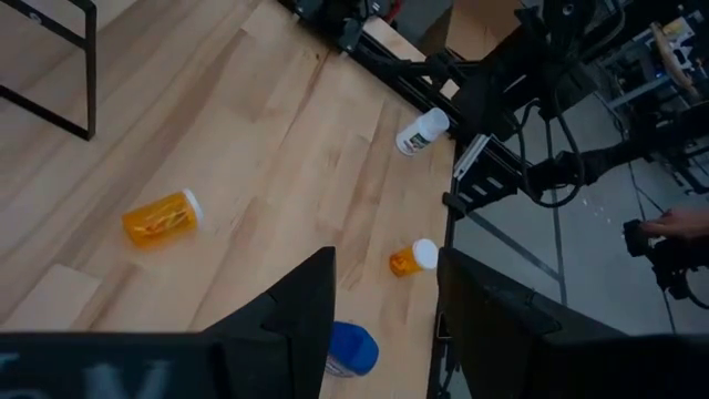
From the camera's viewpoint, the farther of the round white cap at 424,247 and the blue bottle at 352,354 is the round white cap.
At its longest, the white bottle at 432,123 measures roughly 0.11 metres.
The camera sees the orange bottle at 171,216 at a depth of 0.37 metres.
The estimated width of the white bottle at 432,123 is 0.05 metres.
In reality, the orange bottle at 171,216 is 0.04 metres wide.
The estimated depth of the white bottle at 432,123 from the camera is 0.62 metres.
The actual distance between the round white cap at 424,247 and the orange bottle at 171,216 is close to 0.33 metres.
